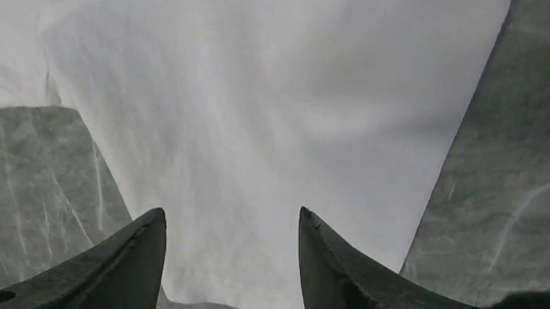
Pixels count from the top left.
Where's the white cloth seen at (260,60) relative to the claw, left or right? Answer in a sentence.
Relative to my fingers, the white cloth is on my right.
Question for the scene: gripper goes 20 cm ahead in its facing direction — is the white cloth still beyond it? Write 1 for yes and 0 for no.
0
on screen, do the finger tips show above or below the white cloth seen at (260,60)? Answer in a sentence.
The finger tips appear below the white cloth seen at (260,60) in the frame.
